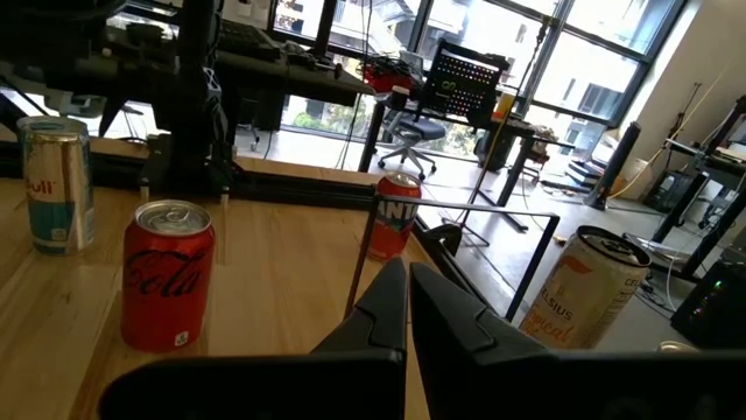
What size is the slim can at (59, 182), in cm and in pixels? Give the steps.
True span ≈ 14.1 cm
Edge pixels: (51, 117), (68, 254)
Apparent span = √((68 − 51)² + (254 − 117)²) = 138 px
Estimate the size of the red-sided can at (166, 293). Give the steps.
True span ≈ 13.0 cm
Edge pixels: (164, 351), (171, 199)
Apparent span = √((171 − 164)² + (351 − 199)²) = 152 px
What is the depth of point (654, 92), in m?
4.354
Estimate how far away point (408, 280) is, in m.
0.090
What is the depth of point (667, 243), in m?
3.378
